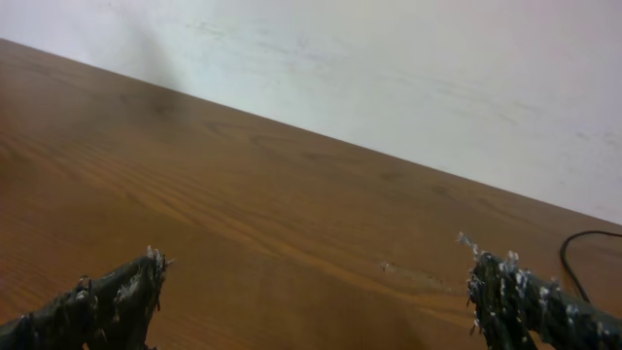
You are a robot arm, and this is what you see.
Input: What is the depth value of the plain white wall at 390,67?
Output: Approx. 55.0 cm
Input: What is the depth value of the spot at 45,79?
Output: Approx. 62.3 cm
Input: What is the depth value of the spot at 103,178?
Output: Approx. 39.3 cm
